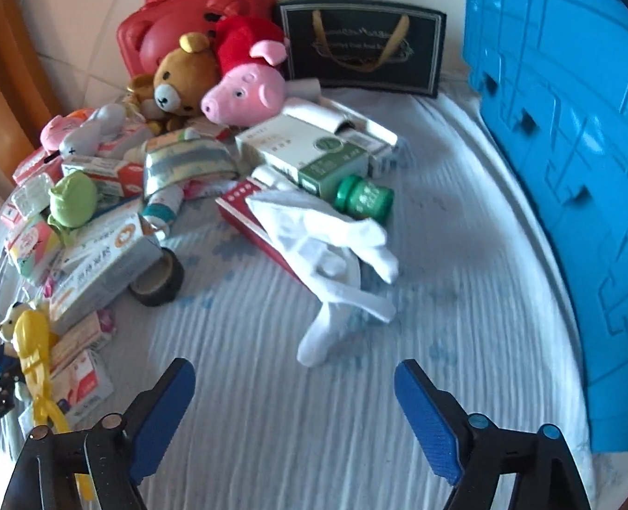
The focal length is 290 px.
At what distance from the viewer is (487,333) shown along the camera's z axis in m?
0.20

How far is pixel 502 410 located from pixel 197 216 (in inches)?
13.27

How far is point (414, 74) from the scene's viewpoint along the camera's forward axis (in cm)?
41.3

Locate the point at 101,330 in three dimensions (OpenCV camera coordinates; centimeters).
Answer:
(-18.6, 6.2, 19.5)

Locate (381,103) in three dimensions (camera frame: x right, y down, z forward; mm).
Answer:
(114, -251, 418)

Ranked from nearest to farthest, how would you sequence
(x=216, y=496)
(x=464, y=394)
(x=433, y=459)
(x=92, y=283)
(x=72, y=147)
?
1. (x=433, y=459)
2. (x=216, y=496)
3. (x=464, y=394)
4. (x=92, y=283)
5. (x=72, y=147)

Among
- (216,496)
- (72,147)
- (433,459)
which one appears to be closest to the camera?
(433,459)

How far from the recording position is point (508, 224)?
252mm

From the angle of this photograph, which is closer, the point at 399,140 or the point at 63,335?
the point at 63,335

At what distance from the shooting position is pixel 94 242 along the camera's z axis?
256mm

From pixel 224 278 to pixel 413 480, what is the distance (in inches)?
8.66

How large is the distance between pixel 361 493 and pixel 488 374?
0.13 meters

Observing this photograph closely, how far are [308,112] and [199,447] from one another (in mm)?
364

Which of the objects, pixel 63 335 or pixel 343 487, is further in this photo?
pixel 63 335

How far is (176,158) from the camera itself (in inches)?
10.25

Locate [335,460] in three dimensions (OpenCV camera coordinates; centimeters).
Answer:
(1.7, 13.4, 15.3)

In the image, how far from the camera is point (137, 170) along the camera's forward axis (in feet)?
0.93

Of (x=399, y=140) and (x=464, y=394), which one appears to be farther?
(x=399, y=140)

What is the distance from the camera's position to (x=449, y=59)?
0.54 m

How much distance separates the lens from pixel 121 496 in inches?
1.32

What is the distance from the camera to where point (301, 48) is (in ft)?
1.30

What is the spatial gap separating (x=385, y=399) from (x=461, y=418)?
12.3 centimetres

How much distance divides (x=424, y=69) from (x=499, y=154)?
217 millimetres
